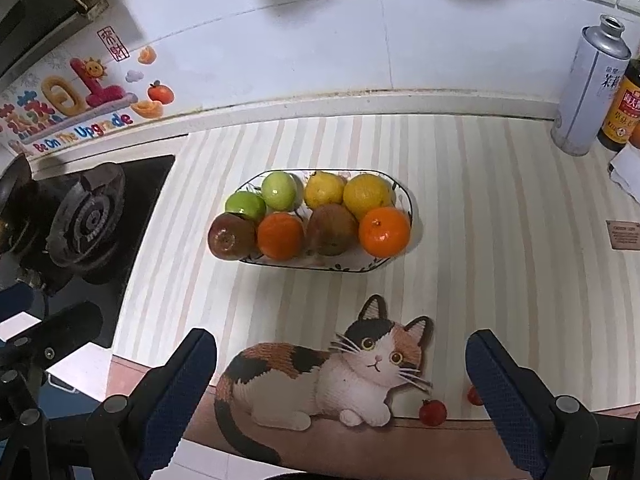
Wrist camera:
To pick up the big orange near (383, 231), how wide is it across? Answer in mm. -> About 61 millimetres.
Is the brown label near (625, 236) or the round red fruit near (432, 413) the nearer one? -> Should be the round red fruit.
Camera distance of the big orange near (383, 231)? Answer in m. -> Depth: 0.393 metres.
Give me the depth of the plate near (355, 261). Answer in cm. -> Maybe 44.2 centimetres.
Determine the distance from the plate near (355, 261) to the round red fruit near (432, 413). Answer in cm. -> About 21.3 centimetres, straight-line.
